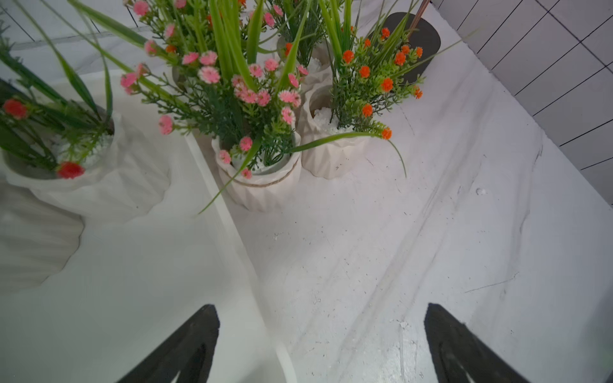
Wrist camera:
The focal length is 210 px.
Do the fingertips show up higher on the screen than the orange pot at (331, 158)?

No.

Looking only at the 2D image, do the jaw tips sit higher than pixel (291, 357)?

Yes.

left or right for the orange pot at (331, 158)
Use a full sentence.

To line up with the orange pot at (331, 158), the gripper must shift right.

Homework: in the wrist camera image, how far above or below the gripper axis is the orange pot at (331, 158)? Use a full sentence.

According to the wrist camera, the orange pot at (331, 158) sits relative to the claw's center line at 8 mm up.

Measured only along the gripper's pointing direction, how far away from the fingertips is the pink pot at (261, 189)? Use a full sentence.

Along where the gripper points, the separation between its tips and the pink pot at (261, 189) is 121 mm.

